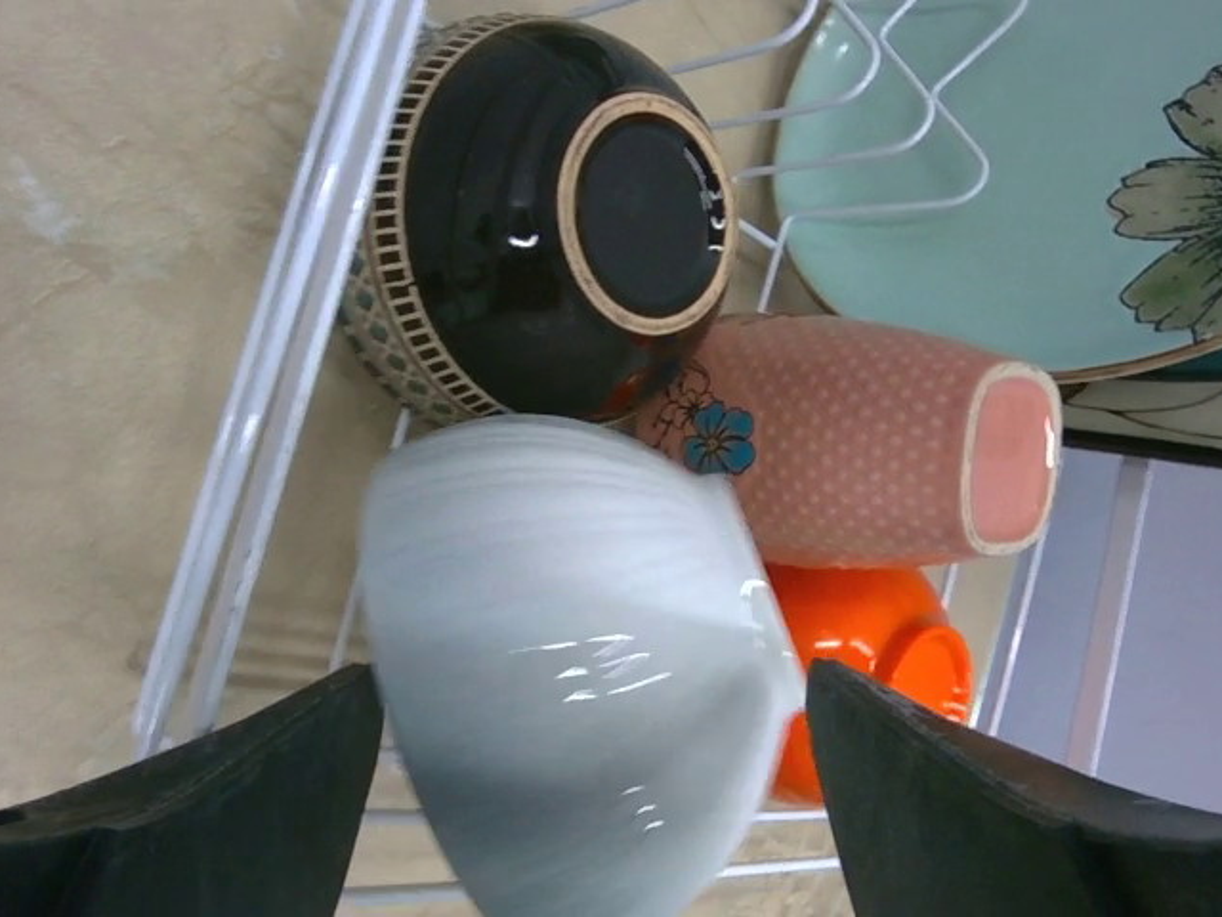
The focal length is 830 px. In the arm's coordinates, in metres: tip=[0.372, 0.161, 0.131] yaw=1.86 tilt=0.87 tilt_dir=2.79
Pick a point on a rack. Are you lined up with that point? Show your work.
Rack: at (222, 577)
Going straight down, the gripper lands at: (572, 667)
Offset right in the picture ≈ -0.036 m
Offset up in the picture ≈ 0.003 m
Picture right, in the arm's axes = (cos(yaw), sin(yaw)) = (cos(1.86), sin(1.86)) = (-0.285, 0.958)
Picture up, in the arm's axes = (-sin(yaw), cos(yaw)) = (-0.958, -0.285)
Move = offset right × picture right + offset up × picture up = -0.036 × (-0.285, 0.958) + 0.003 × (-0.958, -0.285) = (0.007, -0.035) m
Goal = tip + move = (0.372, 0.161) + (0.007, -0.035) = (0.379, 0.126) m
Distance to move = √(0.007² + (-0.035)²) = 0.036 m
Lined up (within 0.02 m)? 0.036 ≥ 0.02, so no
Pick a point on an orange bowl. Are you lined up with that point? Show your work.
Orange bowl: at (862, 616)
Going straight down, the gripper lands at: (572, 667)
Offset right in the picture ≈ 0.134 m
Offset up in the picture ≈ -0.018 m, ignoring height (the point only appears above the landing spot because of the viewpoint)
Picture right, in the arm's axes = (cos(yaw), sin(yaw)) = (cos(1.86), sin(1.86)) = (-0.285, 0.958)
Picture up, in the arm's axes = (-sin(yaw), cos(yaw)) = (-0.958, -0.285)
Move = offset right × picture right + offset up × picture up = 0.134 × (-0.285, 0.958) + (-0.018) × (-0.958, -0.285) = (-0.021, 0.134) m
Goal = tip + move = (0.372, 0.161) + (-0.021, 0.134) = (0.351, 0.295) m
Distance to move = √((-0.021)² + 0.134²) = 0.136 m
Lined up (within 0.02 m)? 0.136 ≥ 0.02, so no
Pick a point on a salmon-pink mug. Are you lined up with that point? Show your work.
Salmon-pink mug: at (879, 430)
Going straight down, the gripper lands at: (572, 667)
Offset right in the picture ≈ 0.086 m
Offset up in the picture ≈ 0.041 m
Picture right, in the arm's axes = (cos(yaw), sin(yaw)) = (cos(1.86), sin(1.86)) = (-0.285, 0.958)
Picture up, in the arm's axes = (-sin(yaw), cos(yaw)) = (-0.958, -0.285)
Move = offset right × picture right + offset up × picture up = 0.086 × (-0.285, 0.958) + 0.041 × (-0.958, -0.285) = (-0.064, 0.071) m
Goal = tip + move = (0.372, 0.161) + (-0.064, 0.071) = (0.308, 0.232) m
Distance to move = √((-0.064)² + 0.071²) = 0.096 m
Lined up (within 0.02 m)? 0.096 ≥ 0.02, so no
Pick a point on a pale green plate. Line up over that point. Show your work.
Pale green plate: at (1177, 123)
Going straight down, the gripper lands at: (572, 667)
Offset right in the picture ≈ 0.200 m
Offset up in the picture ≈ 0.129 m
Picture right, in the arm's axes = (cos(yaw), sin(yaw)) = (cos(1.86), sin(1.86)) = (-0.285, 0.958)
Picture up, in the arm's axes = (-sin(yaw), cos(yaw)) = (-0.958, -0.285)
Move = offset right × picture right + offset up × picture up = 0.200 × (-0.285, 0.958) + 0.129 × (-0.958, -0.285) = (-0.181, 0.155) m
Goal = tip + move = (0.372, 0.161) + (-0.181, 0.155) = (0.191, 0.316) m
Distance to move = √((-0.181)² + 0.155²) = 0.238 m
Lined up to begin with (within 0.02 m)? 0.238 ≥ 0.02, so no
